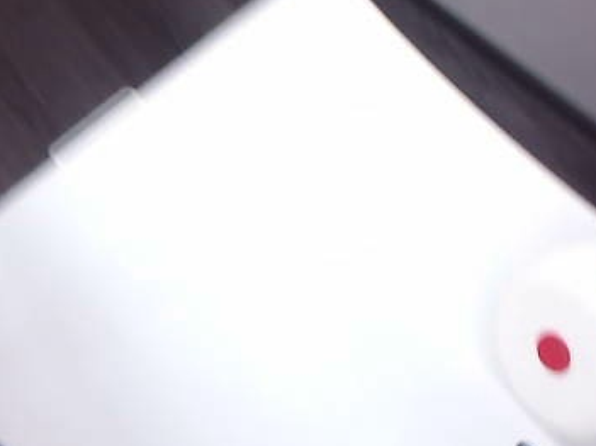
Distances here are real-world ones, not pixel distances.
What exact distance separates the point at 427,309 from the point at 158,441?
18.6 cm

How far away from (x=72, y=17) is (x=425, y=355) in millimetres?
1368

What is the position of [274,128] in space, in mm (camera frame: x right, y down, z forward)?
(-18, -72, 580)

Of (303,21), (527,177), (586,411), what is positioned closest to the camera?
(586,411)

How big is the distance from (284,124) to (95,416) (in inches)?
9.40

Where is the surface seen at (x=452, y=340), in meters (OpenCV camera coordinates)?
(0.095, 0.072, 0.479)

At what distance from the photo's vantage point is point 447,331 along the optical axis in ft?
1.582

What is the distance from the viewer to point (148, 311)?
0.540 metres

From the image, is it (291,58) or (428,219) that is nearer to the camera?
(428,219)

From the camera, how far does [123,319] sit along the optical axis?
0.543 metres

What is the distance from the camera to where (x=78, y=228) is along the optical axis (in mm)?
584

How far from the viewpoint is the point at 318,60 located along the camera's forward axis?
0.597 m

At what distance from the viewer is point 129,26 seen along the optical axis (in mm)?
1576

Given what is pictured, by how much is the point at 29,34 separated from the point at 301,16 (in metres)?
1.178

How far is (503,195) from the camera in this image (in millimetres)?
510

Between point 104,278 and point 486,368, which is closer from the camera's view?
point 486,368

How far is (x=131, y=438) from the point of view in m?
0.505

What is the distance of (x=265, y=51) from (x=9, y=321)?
27.6 cm

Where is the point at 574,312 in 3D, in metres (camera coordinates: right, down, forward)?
(0.167, 0.054, 0.467)

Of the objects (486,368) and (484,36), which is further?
(484,36)

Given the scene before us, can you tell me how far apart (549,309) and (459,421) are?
0.285 feet

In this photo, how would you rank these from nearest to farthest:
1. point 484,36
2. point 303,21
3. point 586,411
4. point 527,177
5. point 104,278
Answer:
point 586,411 < point 527,177 < point 104,278 < point 303,21 < point 484,36

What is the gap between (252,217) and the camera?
1.812 feet
